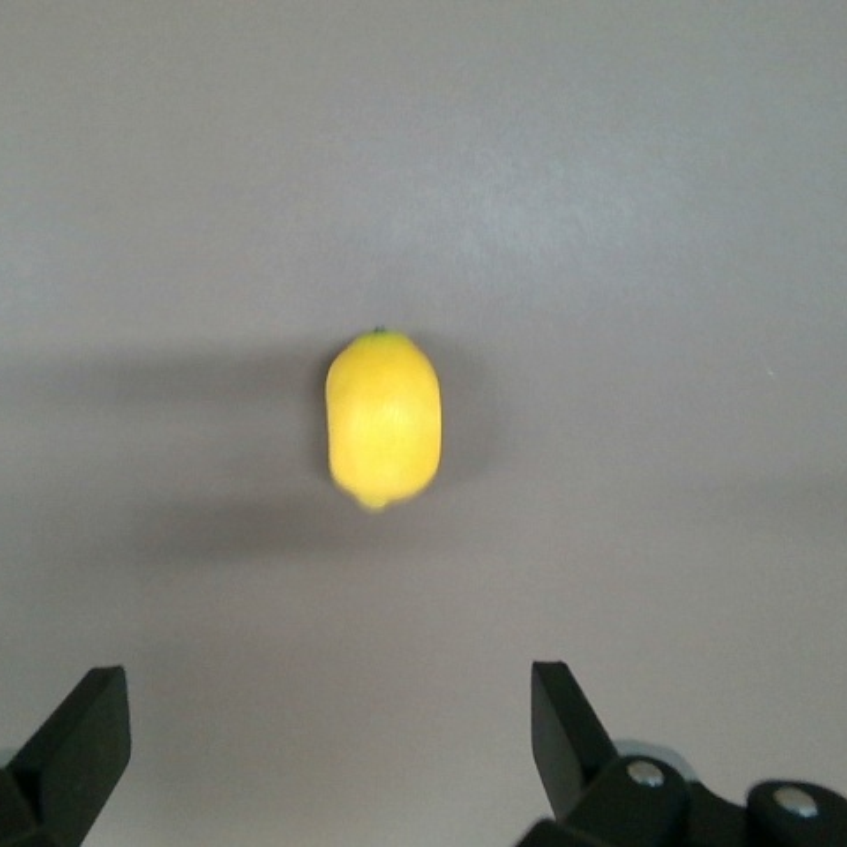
The real-world length of the lemon comes to approximately nine centimetres.
